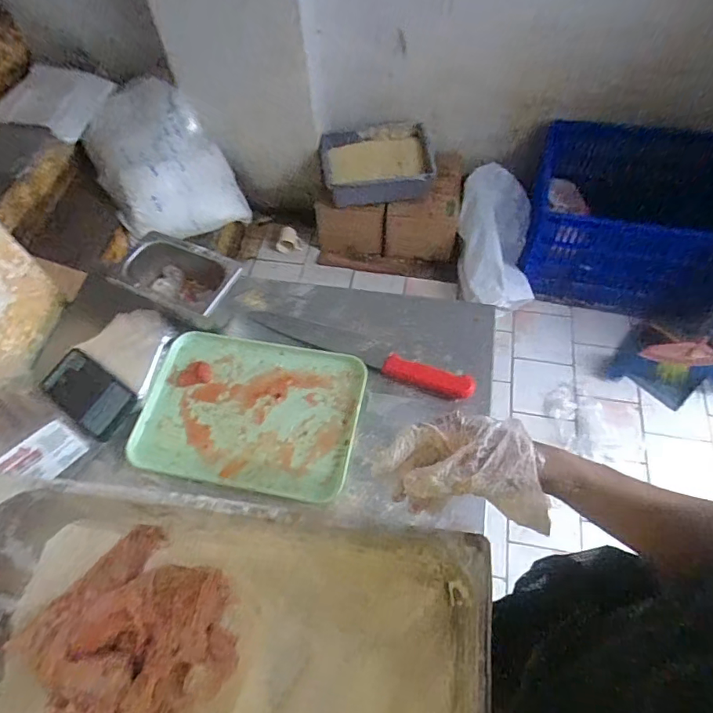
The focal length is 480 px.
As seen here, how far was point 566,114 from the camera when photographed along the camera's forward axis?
6.073 ft

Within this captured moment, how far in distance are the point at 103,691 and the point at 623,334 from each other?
1701 mm

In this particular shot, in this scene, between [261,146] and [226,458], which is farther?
[261,146]

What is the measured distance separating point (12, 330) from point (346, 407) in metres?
0.507

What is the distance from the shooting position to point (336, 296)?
783 millimetres

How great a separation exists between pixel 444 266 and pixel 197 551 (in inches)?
60.56

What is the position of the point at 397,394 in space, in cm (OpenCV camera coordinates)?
(6.0, 5.5, 69.5)

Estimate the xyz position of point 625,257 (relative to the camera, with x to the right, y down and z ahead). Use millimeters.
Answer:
(857, -316, 1527)

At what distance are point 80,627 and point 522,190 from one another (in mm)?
1742

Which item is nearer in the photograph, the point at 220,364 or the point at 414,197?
the point at 220,364

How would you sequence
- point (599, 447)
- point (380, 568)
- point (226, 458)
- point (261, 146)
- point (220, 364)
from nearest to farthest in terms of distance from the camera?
point (380, 568), point (226, 458), point (220, 364), point (599, 447), point (261, 146)

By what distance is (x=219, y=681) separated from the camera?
0.475 metres

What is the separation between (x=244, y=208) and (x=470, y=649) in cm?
166.4

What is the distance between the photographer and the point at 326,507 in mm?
616

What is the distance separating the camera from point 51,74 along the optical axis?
5.647 ft

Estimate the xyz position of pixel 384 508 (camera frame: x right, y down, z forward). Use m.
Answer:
(0.036, 0.196, 0.619)

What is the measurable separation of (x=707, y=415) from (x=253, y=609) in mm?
1609

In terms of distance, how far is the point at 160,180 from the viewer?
160.8 centimetres

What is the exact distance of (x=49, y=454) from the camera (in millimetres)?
618

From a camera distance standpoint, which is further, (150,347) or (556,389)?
(556,389)

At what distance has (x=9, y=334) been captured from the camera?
0.705 metres

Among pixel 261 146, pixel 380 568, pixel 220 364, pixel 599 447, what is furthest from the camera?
pixel 261 146

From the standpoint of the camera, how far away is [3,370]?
2.092 feet
